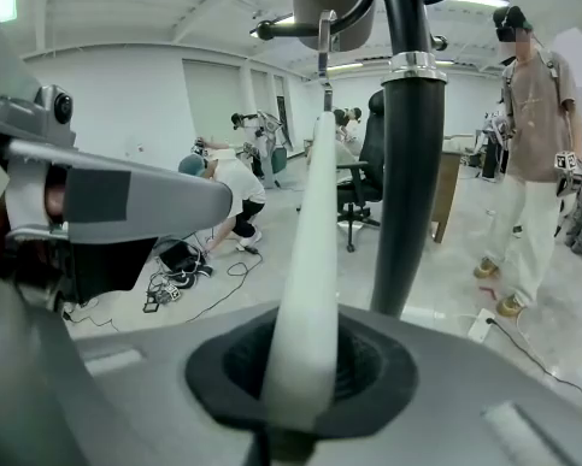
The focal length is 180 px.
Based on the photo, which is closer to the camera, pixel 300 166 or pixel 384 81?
pixel 384 81

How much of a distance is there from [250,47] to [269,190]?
10.581 feet

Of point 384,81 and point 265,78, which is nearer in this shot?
point 384,81

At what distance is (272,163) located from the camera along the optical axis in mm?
3246

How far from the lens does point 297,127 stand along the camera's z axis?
484.5 cm

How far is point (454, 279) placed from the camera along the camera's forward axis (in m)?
0.97

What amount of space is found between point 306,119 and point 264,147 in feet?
11.32

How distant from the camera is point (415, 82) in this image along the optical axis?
0.279 ft

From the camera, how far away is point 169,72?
1995 mm

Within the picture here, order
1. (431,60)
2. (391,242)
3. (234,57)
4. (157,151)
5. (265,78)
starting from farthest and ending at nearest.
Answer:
(265,78), (234,57), (157,151), (391,242), (431,60)

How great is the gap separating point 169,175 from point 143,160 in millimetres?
3076

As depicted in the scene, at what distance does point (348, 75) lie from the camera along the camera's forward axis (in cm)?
384.2

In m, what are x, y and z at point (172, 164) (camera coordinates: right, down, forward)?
(-1.881, -1.029, 2.502)

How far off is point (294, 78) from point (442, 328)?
6241 mm

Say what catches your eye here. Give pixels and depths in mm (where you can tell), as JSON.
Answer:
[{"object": "hanger", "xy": [312, 252]}, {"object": "black coat stand pole", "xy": [409, 170], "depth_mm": 122}]

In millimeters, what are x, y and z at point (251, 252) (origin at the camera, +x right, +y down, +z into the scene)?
(-369, 181, 1689)

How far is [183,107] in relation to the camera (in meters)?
2.40

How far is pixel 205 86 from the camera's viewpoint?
8.610 feet
